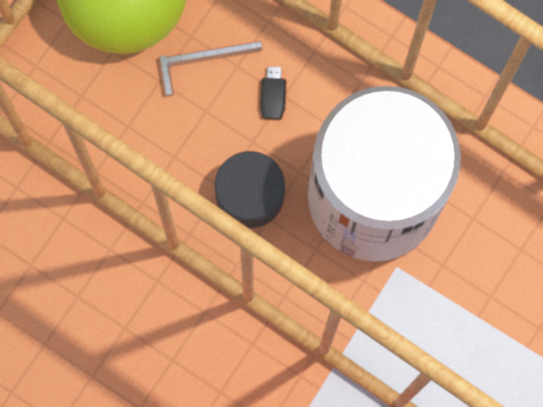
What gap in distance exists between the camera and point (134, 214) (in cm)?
98.5

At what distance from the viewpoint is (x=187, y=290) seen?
98.9 cm

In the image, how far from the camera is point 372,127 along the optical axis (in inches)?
35.18

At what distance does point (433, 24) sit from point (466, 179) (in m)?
0.705

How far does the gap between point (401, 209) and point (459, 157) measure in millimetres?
41

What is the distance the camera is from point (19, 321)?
38.77 inches

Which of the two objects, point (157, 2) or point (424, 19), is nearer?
point (424, 19)

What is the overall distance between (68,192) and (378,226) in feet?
0.663

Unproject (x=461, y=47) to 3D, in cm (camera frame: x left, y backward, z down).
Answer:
(-18.0, -168.4, -14.8)

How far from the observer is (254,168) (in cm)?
97.3

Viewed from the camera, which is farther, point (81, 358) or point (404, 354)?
point (81, 358)

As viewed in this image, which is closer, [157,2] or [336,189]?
[336,189]

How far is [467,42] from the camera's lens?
5.528 feet

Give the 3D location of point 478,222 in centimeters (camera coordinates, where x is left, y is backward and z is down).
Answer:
(-11.6, -99.7, 1.1)

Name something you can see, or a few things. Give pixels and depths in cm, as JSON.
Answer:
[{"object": "hex key", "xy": [199, 57], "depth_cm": 100.8}, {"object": "cylinder", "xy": [250, 188], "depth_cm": 97.1}]

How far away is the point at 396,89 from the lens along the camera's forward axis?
2.951 feet

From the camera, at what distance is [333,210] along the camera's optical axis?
900 millimetres

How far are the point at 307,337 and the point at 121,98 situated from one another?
0.568 feet
